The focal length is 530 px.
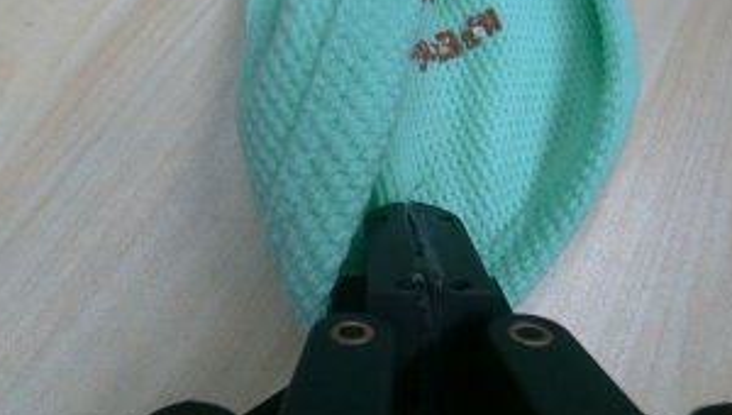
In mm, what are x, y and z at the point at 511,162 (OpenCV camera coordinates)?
(29, -9, 105)

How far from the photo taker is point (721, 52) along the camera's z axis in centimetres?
14.5

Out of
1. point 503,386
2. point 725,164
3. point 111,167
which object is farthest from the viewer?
point 725,164

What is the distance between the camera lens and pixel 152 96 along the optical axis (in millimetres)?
120

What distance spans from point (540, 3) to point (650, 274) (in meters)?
0.067

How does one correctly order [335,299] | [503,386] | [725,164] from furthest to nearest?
1. [725,164]
2. [335,299]
3. [503,386]

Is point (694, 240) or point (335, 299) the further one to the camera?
point (694, 240)

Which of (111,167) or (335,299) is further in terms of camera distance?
(111,167)

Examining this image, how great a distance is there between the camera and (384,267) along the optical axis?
81 millimetres

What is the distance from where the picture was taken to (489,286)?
0.077 m

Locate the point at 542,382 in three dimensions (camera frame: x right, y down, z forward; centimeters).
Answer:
(2.0, 2.0, 6.0)

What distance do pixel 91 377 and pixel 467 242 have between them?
76mm

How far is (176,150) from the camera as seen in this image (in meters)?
0.117

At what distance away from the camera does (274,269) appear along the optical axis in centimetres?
11.0

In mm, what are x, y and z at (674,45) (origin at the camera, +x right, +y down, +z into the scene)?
(84, -44, 144)

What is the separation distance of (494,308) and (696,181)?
8.7 cm

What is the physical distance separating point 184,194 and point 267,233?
0.023 meters

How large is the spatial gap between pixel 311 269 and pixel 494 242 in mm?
36

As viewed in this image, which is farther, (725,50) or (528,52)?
(725,50)

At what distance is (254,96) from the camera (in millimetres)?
100

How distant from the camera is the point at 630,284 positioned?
0.396 ft

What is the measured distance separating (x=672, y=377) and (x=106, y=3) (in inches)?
6.12

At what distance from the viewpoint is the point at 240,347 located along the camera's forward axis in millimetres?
106
